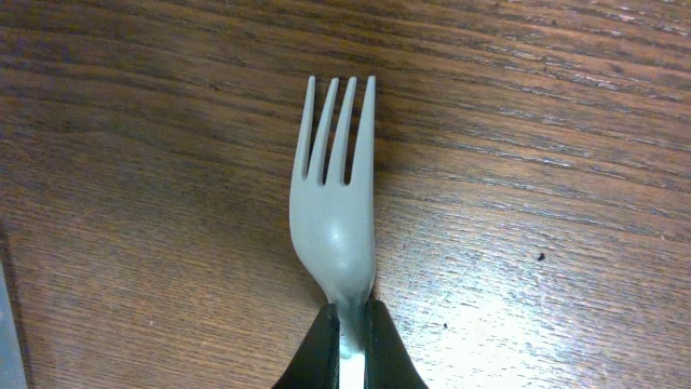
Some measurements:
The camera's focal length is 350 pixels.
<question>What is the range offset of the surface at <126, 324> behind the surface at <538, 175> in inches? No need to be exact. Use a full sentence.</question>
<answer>Seen from the camera, the surface at <126, 324> lies further off than the surface at <538, 175> by about 1 in.</answer>
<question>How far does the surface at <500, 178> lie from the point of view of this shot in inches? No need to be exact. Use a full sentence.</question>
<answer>From where the picture was taken, the surface at <500, 178> is about 3 in away.</answer>
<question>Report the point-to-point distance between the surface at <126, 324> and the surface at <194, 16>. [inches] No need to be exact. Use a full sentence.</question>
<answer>The real-world distance between the surface at <126, 324> and the surface at <194, 16> is approximately 4 in.</answer>
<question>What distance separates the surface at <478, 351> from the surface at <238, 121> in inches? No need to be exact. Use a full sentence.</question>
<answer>The 3D distance between the surface at <478, 351> and the surface at <238, 121> comes to 4 in.</answer>
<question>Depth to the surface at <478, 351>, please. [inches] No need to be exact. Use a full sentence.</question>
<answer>The camera is separated from the surface at <478, 351> by 4 in.</answer>
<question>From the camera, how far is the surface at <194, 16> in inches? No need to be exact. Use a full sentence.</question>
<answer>The estimated depth of the surface at <194, 16> from the camera is 3 in.</answer>
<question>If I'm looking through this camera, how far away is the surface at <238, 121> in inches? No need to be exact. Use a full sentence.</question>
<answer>The camera's distance to the surface at <238, 121> comes out to 4 in.</answer>
